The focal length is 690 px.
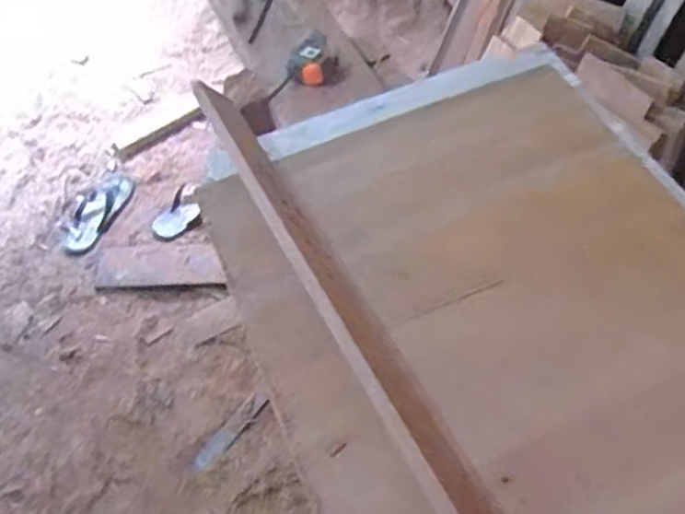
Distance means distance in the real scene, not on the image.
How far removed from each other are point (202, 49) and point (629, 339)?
1.881m

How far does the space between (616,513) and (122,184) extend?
1.603m

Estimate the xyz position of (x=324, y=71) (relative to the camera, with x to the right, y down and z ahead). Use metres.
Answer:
(-0.027, -0.276, 1.029)

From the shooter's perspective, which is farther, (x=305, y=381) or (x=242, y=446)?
(x=242, y=446)

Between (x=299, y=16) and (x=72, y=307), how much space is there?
0.959 m

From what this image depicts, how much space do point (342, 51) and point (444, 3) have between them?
1328 millimetres

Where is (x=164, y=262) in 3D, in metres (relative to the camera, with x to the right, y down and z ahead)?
(-0.456, 0.015, 1.770)

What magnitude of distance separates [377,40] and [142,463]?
1.483 metres

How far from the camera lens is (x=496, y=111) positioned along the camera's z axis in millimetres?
958

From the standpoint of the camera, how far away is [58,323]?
5.460 ft

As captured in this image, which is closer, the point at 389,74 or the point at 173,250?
the point at 389,74

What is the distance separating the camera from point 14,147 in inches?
81.96

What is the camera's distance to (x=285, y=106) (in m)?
1.035

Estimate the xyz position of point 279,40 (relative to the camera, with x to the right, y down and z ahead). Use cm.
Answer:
(-10.4, -35.6, 114.2)

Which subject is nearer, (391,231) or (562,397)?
(562,397)

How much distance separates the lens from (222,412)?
1541 millimetres

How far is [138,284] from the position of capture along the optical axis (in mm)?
1746

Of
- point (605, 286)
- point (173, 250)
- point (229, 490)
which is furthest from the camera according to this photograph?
point (173, 250)

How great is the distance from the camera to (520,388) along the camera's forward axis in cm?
70.5

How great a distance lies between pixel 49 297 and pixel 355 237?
3.763ft

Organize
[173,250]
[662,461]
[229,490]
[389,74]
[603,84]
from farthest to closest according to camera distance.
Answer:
[173,250], [229,490], [603,84], [389,74], [662,461]

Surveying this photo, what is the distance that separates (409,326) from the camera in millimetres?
736

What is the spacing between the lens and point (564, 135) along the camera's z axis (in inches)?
35.97
